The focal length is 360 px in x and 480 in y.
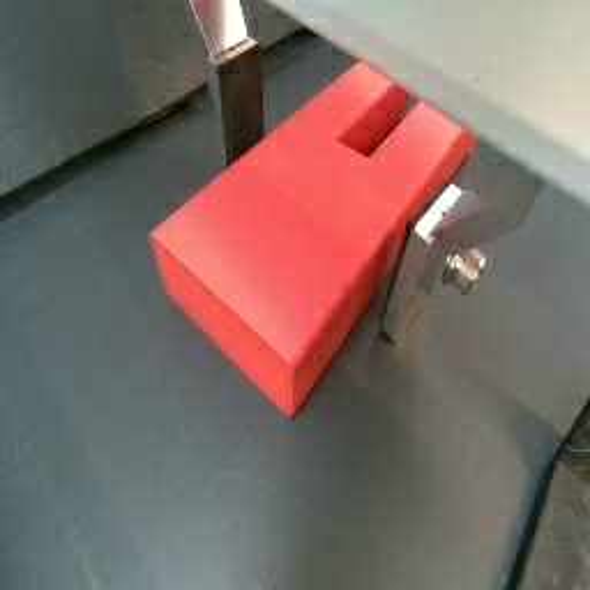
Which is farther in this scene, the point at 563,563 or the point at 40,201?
the point at 40,201

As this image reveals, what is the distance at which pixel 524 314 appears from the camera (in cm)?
13.5

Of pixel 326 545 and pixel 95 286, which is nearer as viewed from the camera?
pixel 326 545

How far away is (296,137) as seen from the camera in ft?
0.49

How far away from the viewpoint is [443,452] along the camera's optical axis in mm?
109

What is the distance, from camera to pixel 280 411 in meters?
0.12

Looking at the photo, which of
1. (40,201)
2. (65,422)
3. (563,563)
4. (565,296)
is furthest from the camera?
(40,201)

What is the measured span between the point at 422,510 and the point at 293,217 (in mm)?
78

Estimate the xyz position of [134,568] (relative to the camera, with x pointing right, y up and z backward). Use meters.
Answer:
(-0.040, -0.053, -0.093)

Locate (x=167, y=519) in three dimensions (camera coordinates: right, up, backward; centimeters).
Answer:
(-3.3, -4.6, -9.9)

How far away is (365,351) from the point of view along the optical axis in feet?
0.42

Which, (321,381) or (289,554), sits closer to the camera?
(289,554)

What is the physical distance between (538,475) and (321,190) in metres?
0.10

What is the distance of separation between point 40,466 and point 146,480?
3.2 centimetres

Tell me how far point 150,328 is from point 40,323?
41mm

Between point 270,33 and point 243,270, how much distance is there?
17.2cm

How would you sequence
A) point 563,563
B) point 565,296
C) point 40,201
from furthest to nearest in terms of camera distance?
point 40,201 → point 565,296 → point 563,563

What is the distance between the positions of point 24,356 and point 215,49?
0.366 feet

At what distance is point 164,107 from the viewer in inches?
7.66

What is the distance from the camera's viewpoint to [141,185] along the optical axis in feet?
0.57

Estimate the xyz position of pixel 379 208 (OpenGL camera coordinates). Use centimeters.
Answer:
(3.2, 2.4, -12.8)

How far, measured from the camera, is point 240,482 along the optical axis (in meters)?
0.10

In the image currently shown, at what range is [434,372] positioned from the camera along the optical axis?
0.403 ft
